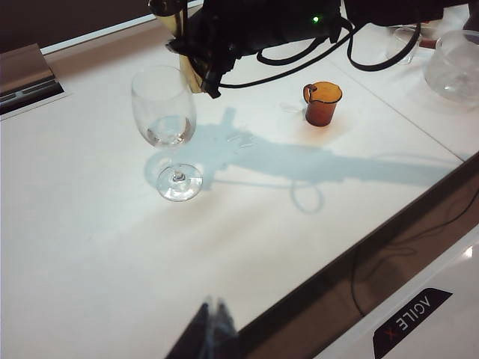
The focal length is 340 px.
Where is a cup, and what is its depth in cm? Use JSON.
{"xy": [322, 95], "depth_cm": 62.1}
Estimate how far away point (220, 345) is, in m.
0.425
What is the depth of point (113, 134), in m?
0.616
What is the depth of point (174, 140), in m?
0.444
